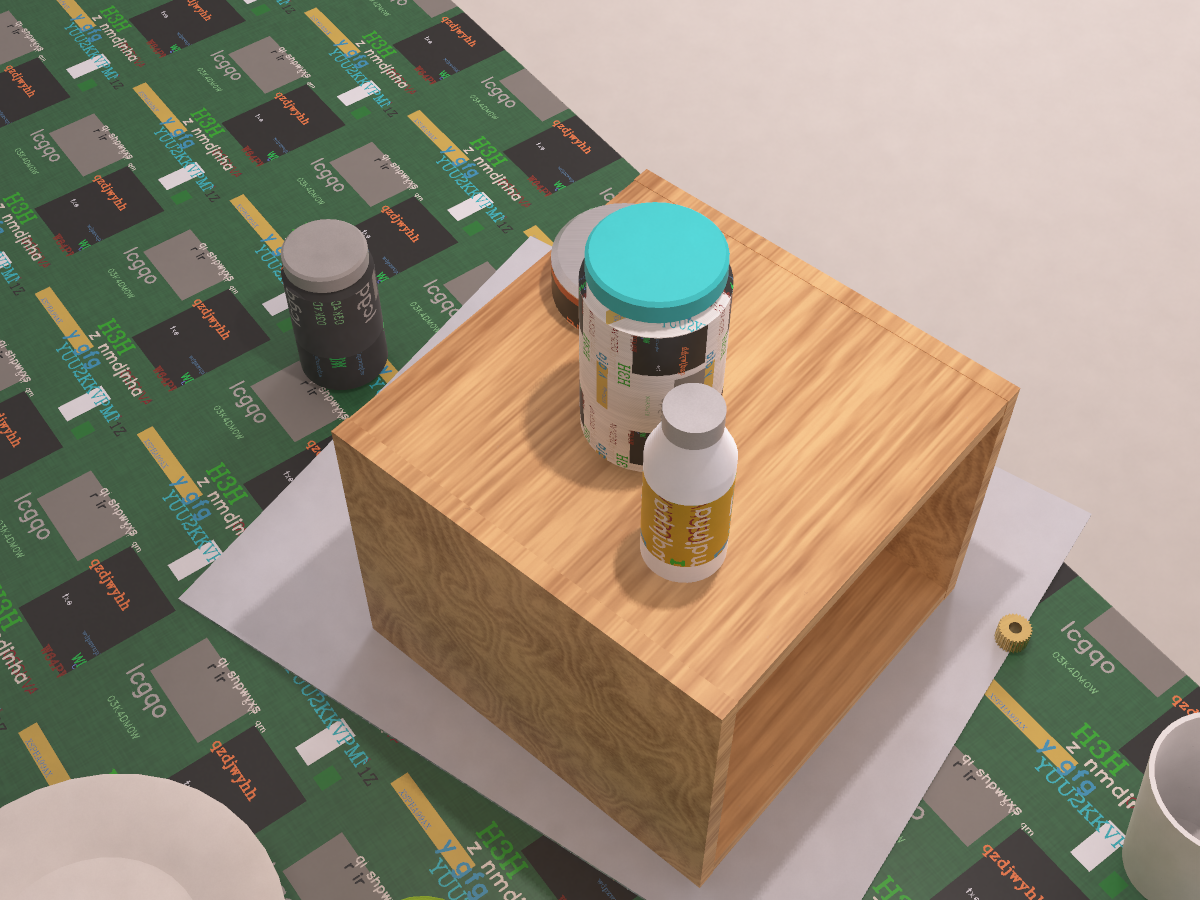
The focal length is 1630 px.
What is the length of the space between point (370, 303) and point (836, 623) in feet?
1.269

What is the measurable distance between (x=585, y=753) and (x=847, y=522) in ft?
0.700

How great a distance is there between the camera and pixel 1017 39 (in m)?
2.502

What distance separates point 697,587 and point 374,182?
60.7 centimetres

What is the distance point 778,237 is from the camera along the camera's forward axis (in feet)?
7.374

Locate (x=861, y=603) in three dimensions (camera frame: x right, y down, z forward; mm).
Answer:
(171, 100, 1063)

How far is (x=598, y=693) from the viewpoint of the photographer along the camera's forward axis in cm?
87.6

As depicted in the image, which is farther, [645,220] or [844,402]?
[844,402]

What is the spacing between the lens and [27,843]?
0.967 meters

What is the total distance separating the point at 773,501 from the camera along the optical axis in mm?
870

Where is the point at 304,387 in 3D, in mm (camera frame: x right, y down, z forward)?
(-216, -46, 1190)

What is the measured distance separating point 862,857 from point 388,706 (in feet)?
1.007

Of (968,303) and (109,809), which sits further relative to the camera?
(968,303)

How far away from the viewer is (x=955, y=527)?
1.019 meters

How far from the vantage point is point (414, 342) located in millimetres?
1217

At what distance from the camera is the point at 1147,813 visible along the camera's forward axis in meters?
0.902

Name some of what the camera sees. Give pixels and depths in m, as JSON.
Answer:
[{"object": "gear", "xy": [1013, 633], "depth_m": 1.048}, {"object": "jar", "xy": [648, 321], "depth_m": 0.781}]
